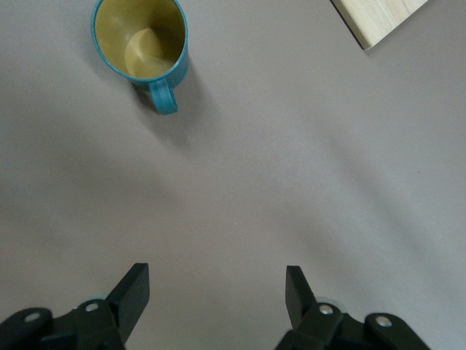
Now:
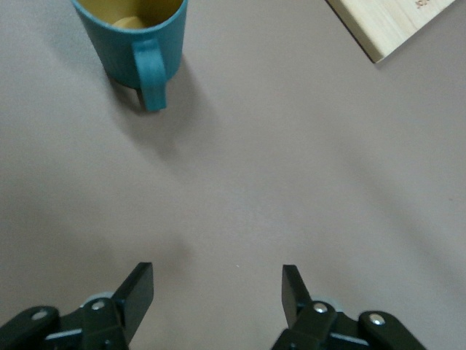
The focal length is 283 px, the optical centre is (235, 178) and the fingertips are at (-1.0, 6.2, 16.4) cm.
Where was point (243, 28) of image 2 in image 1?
[243, 27]
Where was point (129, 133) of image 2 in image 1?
[151, 128]
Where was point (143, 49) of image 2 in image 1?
[156, 88]
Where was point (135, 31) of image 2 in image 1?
[149, 79]
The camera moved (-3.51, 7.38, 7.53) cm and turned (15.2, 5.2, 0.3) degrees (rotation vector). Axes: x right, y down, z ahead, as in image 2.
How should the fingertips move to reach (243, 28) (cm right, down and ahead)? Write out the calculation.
In image 1: (243, 27)
Lens distortion: small
Without the rotation = (243, 27) rotated by (-15.2, -5.2, -0.3) degrees = (217, 113)
Parallax in y = 113 - 28 = 85 px
Pixels from centre = 113 - 178 = -65 px
Depth = (focal length · move down - pixels from centre · move ahead) / parallax = (283 · 7.38 - (-65) · 7.53) / 85 = (2088.54 - (-489.45)) / 85 = 2577.99 / 85 = 30.3 cm
Right of the camera = (x - centre x) · depth / focal length = (243 - 235) · 30.3 / 283 = 0.9 cm
Down from the camera = (y - centre y) · depth / focal length = (28 - 178) · 30.3 / 283 = -16.1 cm
Offset = (right, down, depth) - fingertips = (0.9, -16.1, 30.3) - (-1.0, 6.2, 16.4) = (1.9, -22.3, 13.9) cm
Would closing now pinch that exact spot? no
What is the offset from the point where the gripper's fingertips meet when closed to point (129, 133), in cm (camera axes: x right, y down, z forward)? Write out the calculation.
In image 1: (151, 128)
Lens distortion: small
Without the rotation = (151, 128) rotated by (-15.2, -5.2, -0.3) degrees = (123, 204)
Parallax in y = 204 - 133 = 71 px
Pixels from centre = 204 - 178 = 26 px
Depth = (focal length · move down - pixels from centre · move ahead) / parallax = (283 · 7.38 - 26 · 7.53) / 71 = (2088.54 - 195.78) / 71 = 1892.76 / 71 = 26.7 cm
Right of the camera = (x - centre x) · depth / focal length = (129 - 235) · 26.7 / 283 = -10.0 cm
Down from the camera = (y - centre y) · depth / focal length = (133 - 178) · 26.7 / 283 = -4.2 cm
Offset = (right, down, depth) - fingertips = (-10.0, -4.2, 26.7) - (-1.0, 6.2, 16.4) = (-9.0, -10.4, 10.3) cm
Would closing now pinch that exact spot? no
